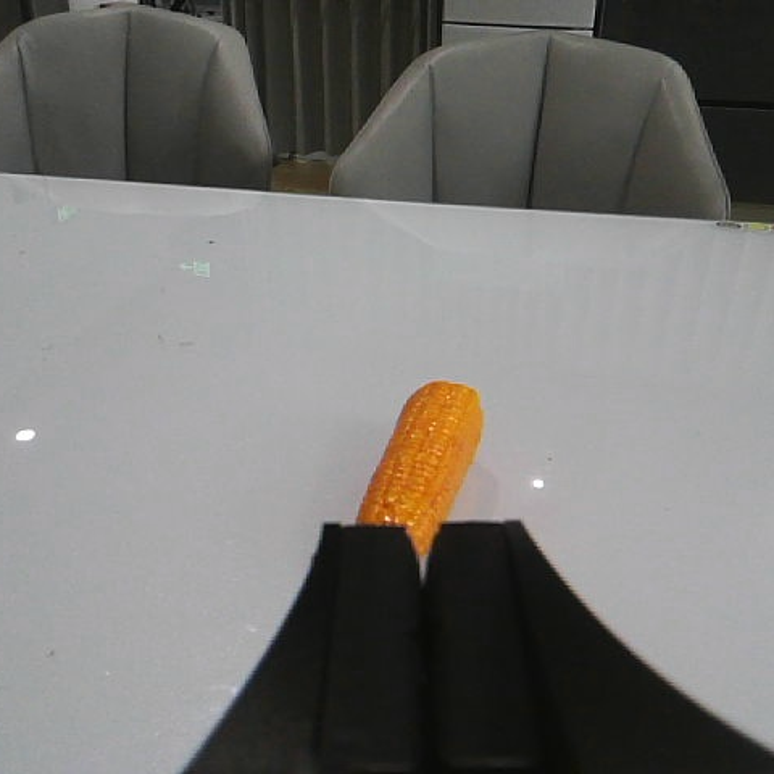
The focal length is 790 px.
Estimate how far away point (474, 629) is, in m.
0.092
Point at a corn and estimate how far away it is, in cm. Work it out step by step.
Location: (432, 447)
Opposite edges: (388, 445), (463, 478)
Span in the image = √((463 − 388)² + (478 − 445)²) = 82 px
Actual span ≈ 4.1 cm
Distance = focal length × actual span / span in the image = 790 × 4.1 / 82 = 39.5 cm
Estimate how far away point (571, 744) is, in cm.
6.5
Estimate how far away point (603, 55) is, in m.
1.008
